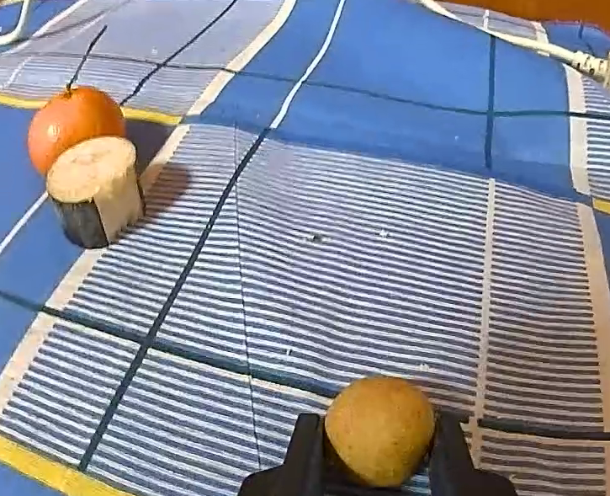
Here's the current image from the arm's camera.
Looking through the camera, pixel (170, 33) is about 11.3 in away.
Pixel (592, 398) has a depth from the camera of 4.9 in.
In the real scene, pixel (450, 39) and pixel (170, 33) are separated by 6.4 in, point to point.
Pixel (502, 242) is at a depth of 6.6 in.
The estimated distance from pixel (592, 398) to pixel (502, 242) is 2.5 in.
